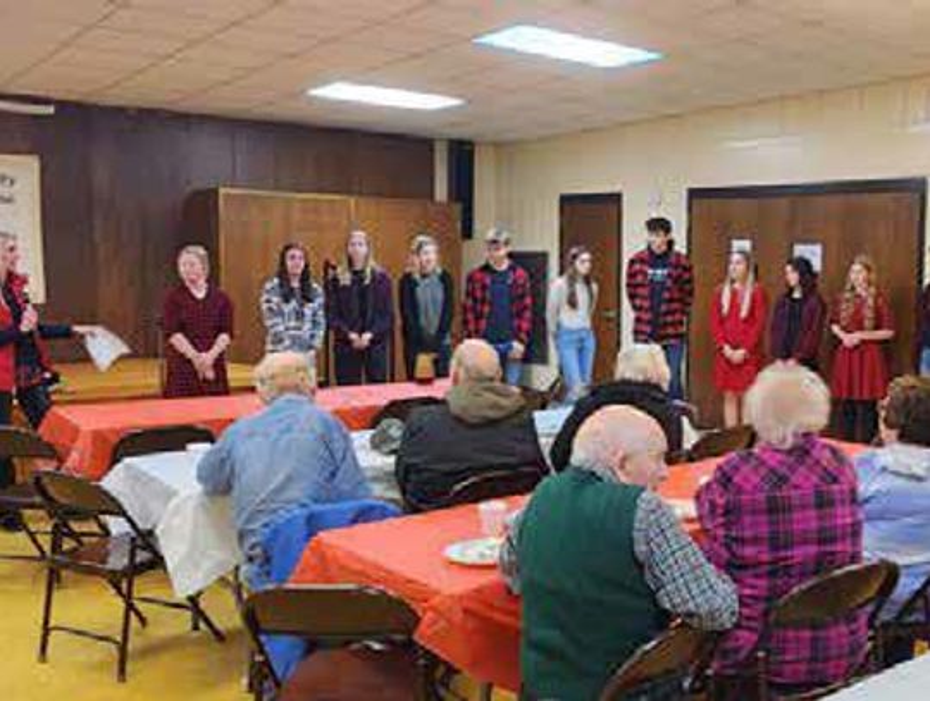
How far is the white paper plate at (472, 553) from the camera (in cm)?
238.3
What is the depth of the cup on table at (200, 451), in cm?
370.4
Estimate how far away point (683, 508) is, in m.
2.804
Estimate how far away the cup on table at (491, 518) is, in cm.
261.9
